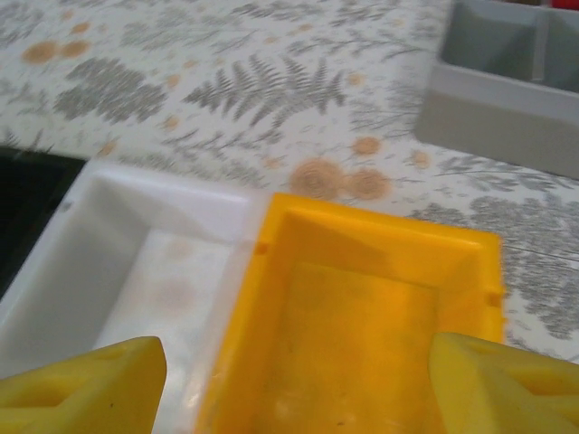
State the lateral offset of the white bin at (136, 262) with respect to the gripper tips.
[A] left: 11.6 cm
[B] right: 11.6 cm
[A]
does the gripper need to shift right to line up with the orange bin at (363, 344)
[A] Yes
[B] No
[A]
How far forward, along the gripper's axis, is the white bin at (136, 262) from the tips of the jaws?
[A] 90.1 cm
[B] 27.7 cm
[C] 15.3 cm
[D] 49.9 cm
[C]
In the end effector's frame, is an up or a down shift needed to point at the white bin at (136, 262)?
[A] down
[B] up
[A]
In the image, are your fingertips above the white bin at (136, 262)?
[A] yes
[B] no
[B]
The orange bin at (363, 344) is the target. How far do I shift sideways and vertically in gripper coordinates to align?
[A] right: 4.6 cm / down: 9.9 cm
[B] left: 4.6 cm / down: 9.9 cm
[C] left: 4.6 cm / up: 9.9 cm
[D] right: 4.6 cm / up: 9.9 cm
[A]
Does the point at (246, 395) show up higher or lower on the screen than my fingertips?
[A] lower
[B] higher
[A]
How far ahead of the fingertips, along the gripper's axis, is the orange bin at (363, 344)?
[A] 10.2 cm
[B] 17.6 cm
[A]
